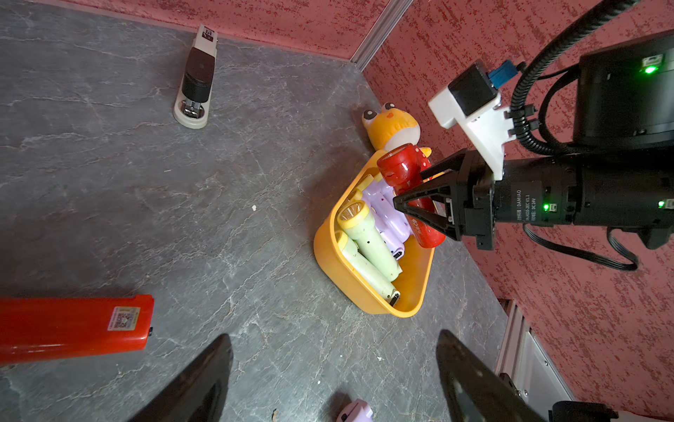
From this vantage point, how far off is the red flashlight near (x=401, y=166) in m? Return JSON. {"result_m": 0.267}
What vertical correction in the tool frame aligns the tool tip with the red flashlight near (x=401, y=166) in m? Return JSON. Positive means down. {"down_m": -0.008}
Along the line the hand is pointing, how far ahead of the fingertips does the orange-yellow plastic tray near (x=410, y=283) lie in m? Return JSON. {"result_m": 0.197}
Left or right: which way must the jaws travel to line up with the red flashlight near (x=401, y=166)? Return JSON. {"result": "right"}
do i go right to grab the orange-yellow plastic tray? Return JSON. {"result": true}
